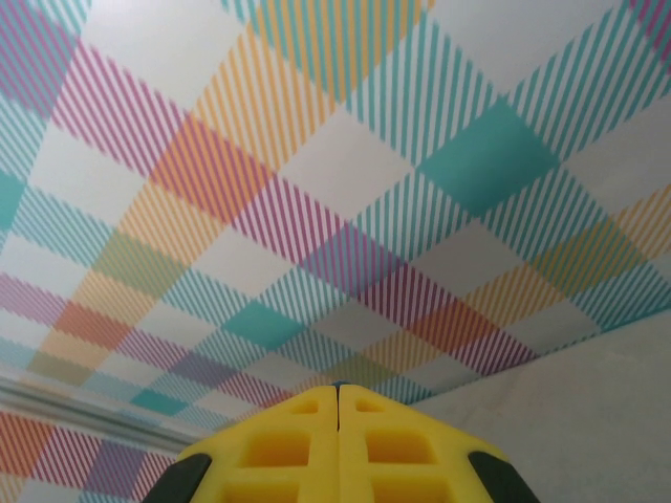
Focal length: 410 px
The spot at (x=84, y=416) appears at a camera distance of 30.0 in.
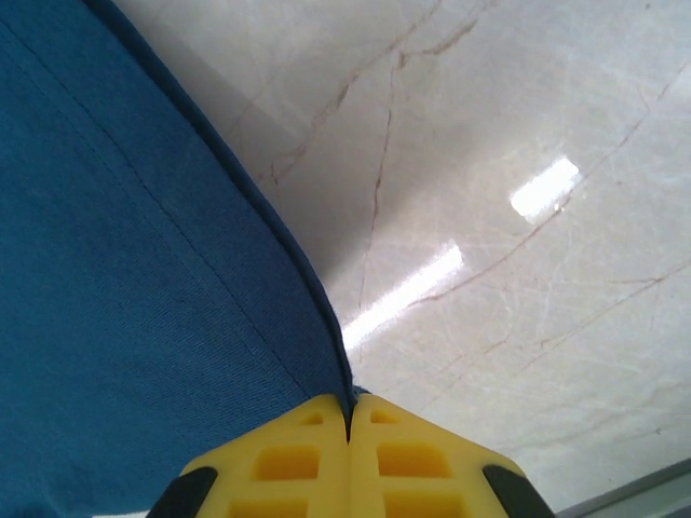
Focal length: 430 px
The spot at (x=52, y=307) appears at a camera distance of 5.9 in.
